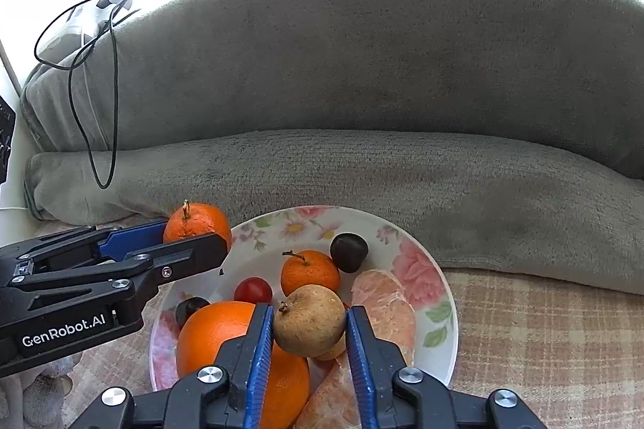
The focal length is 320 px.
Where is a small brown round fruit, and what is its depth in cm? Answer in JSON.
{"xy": [309, 320], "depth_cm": 10.7}
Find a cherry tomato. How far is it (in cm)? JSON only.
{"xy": [253, 291], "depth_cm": 19.8}
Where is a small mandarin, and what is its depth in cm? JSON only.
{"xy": [309, 273], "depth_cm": 18.7}
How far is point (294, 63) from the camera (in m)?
0.20
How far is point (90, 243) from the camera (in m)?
0.15
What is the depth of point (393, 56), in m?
0.17
